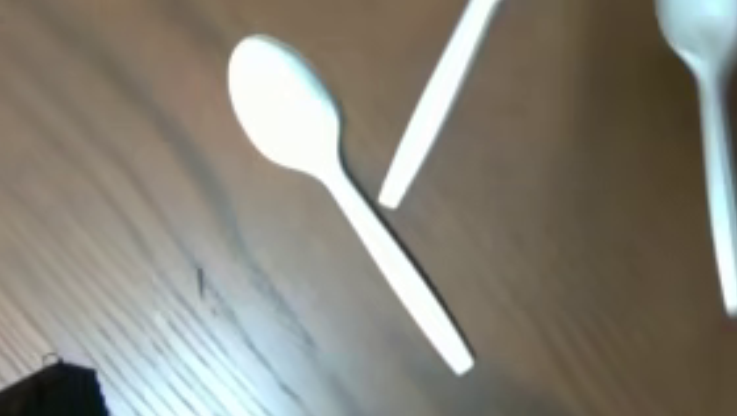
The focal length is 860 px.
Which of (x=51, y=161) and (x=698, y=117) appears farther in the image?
(x=51, y=161)

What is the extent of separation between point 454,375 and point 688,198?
0.13 metres

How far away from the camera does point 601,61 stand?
0.36m

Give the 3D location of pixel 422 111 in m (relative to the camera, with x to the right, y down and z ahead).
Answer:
(0.024, -0.042, 0.371)

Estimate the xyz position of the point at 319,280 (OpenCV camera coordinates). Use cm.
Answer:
(-1.9, 3.0, 37.6)

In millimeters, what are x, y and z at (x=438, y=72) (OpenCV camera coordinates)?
(31, -59, 370)

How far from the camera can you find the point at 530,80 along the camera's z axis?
367 mm

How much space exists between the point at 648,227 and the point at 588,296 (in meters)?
0.04

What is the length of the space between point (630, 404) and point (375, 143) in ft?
0.51

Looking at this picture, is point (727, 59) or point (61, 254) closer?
point (727, 59)

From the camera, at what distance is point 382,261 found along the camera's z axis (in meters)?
0.37

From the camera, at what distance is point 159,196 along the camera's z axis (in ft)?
1.25

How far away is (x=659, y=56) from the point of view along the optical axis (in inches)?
14.26

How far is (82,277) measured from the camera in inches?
15.16

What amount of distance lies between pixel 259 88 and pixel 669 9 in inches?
7.23

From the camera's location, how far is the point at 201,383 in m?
0.38

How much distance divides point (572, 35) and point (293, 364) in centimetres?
18.5

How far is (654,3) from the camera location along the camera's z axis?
36.2 cm

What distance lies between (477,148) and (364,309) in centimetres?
8.4

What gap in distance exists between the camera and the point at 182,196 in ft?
1.25
